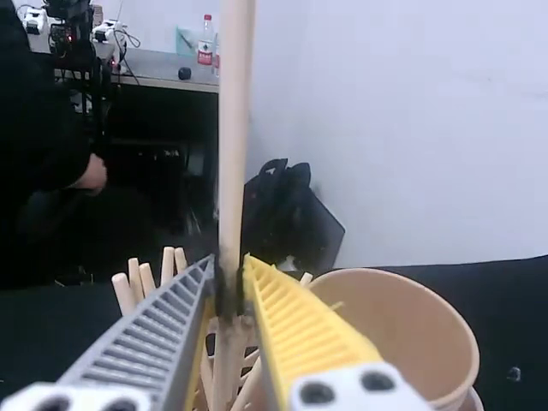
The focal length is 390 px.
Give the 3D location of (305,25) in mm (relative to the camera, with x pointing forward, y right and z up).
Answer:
(1234, 130, 550)

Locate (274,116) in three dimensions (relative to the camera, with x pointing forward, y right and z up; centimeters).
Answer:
(147.6, 3.9, 31.8)

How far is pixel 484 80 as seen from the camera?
0.672 metres

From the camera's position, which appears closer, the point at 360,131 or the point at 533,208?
the point at 533,208

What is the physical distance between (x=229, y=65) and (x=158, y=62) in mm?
1611

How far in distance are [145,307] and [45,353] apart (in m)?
0.297

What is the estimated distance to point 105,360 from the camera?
8.1cm

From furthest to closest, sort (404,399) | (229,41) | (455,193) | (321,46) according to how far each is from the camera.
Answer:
(321,46)
(455,193)
(229,41)
(404,399)

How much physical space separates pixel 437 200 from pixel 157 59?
1.289m

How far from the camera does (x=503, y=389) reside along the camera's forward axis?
0.375 m

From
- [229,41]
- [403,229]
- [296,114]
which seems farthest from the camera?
[296,114]

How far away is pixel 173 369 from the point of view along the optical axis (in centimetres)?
8.2

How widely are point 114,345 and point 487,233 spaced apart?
28.63 inches

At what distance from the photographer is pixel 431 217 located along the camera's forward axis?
2.621ft

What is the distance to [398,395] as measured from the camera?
0.235 ft

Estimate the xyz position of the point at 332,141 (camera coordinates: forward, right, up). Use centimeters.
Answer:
(112.1, 19.8, 16.7)

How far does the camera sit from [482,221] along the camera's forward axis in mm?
687

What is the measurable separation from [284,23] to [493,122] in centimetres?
90.7

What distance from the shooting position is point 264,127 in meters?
1.568

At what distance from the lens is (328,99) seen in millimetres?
1134

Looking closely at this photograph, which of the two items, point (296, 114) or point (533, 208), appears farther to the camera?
point (296, 114)

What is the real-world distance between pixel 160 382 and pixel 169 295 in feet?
0.095

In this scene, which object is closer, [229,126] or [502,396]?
[229,126]
